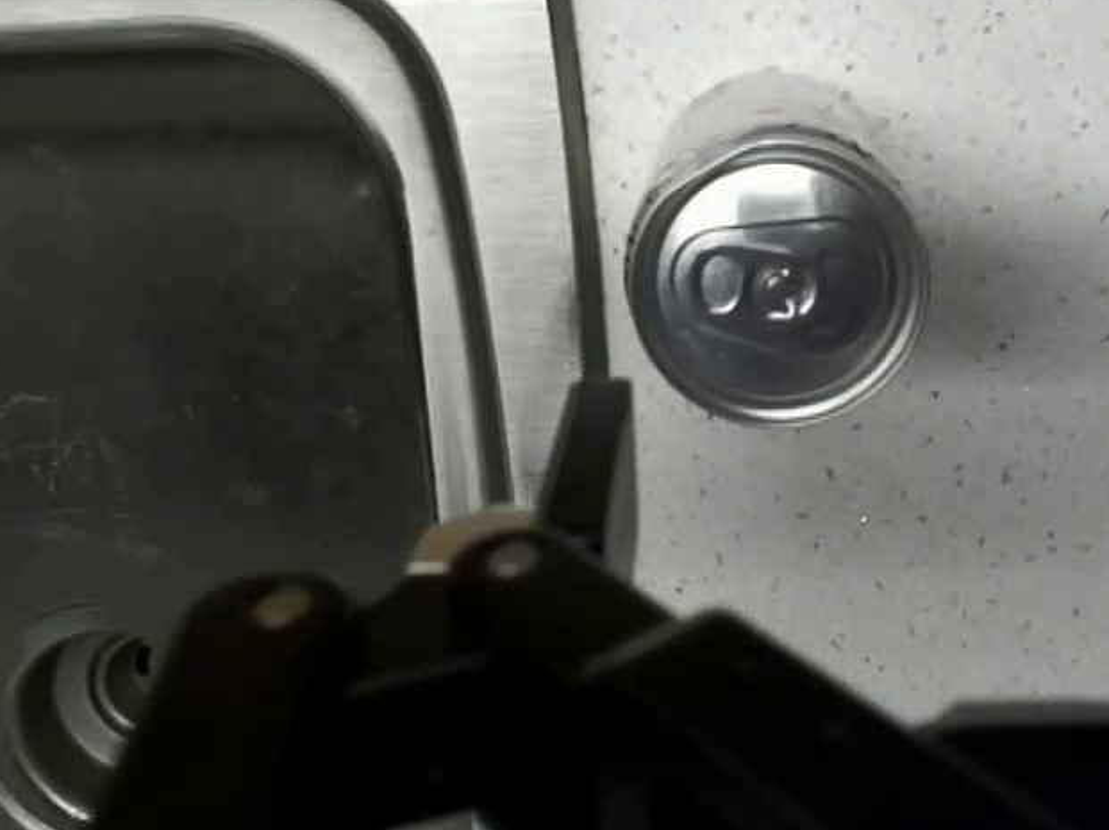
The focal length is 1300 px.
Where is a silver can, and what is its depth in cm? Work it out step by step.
Position in the image: (772, 252)
Edges: (638, 329), (894, 184)
Span in the image = sqrt((894 - 638)**2 + (329 - 184)**2) = 294 px
Physical span ~ 5.3 cm
Depth = focal length * physical span / span in the image = 1300 * 5.3 / 294 = 23.4 cm
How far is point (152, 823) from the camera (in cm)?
8.3
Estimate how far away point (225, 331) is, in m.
0.483
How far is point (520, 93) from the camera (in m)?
0.327
